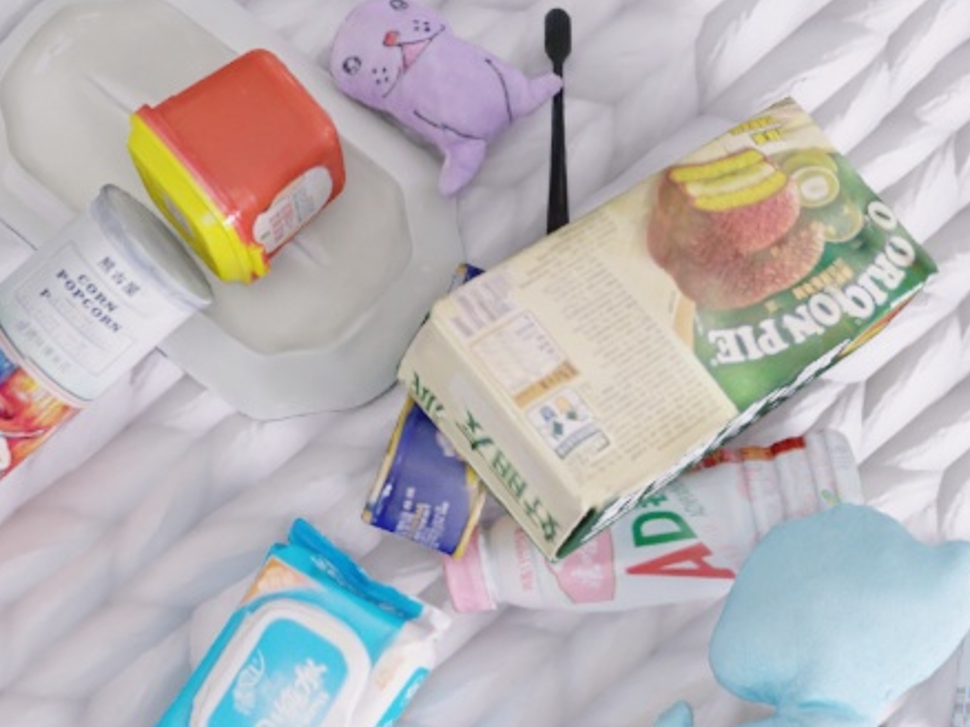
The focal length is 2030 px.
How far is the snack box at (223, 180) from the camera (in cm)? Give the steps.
Edges: (134, 111), (270, 269)
True span ~ 9.5 cm
Span in the image = sqrt((270 - 134)**2 + (269 - 111)**2) = 208 px
Depth = focal length * true span / span in the image = 2030 * 9.5 / 208 = 92.7 cm
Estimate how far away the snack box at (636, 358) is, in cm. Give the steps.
Edges: (461, 458), (859, 173)
True span ~ 22.0 cm
Span in the image = sqrt((859 - 461)**2 + (458 - 173)**2) = 490 px
Depth = focal length * true span / span in the image = 2030 * 22.0 / 490 = 91.1 cm
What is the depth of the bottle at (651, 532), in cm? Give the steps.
Edges: (451, 604), (860, 481)
True span ~ 20.1 cm
Span in the image = sqrt((860 - 451)**2 + (604 - 481)**2) = 427 px
Depth = focal length * true span / span in the image = 2030 * 20.1 / 427 = 95.6 cm
